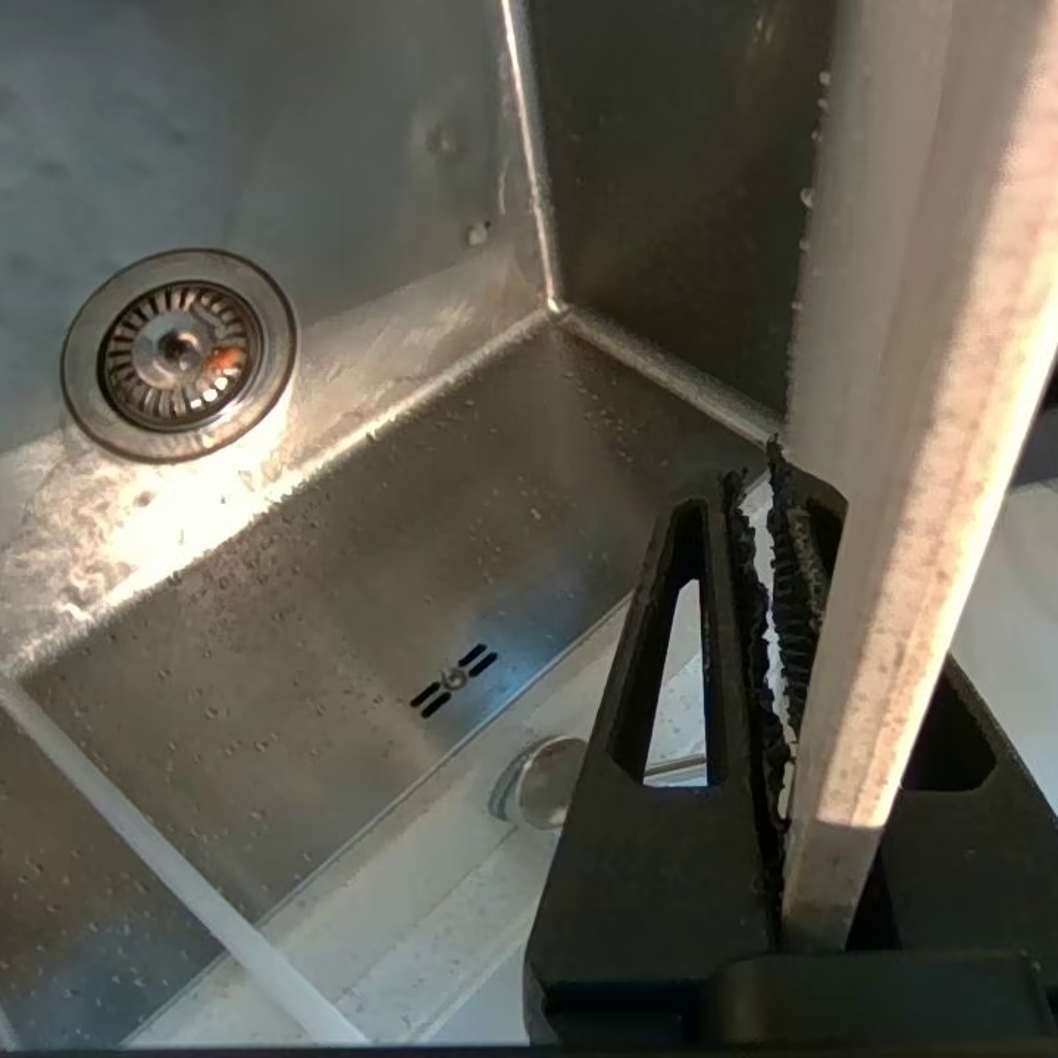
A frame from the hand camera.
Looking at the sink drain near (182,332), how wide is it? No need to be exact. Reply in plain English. Width-wise, the sink drain near (182,332) comes in at 11 centimetres.
